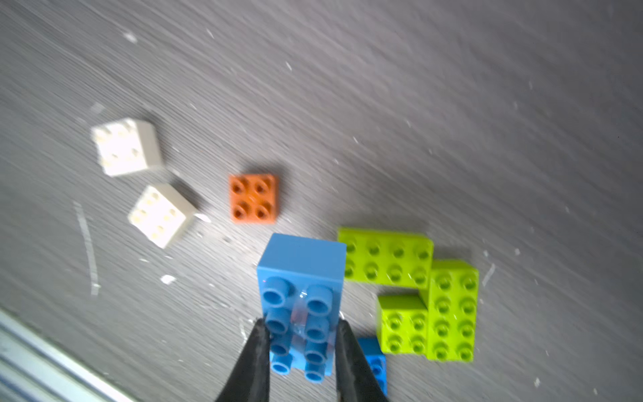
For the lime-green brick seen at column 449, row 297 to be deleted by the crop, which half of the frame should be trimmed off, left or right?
right

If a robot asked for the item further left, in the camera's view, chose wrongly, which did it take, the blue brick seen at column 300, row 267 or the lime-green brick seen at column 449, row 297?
the lime-green brick

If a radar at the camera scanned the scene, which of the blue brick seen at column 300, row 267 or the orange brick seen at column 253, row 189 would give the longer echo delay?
the orange brick

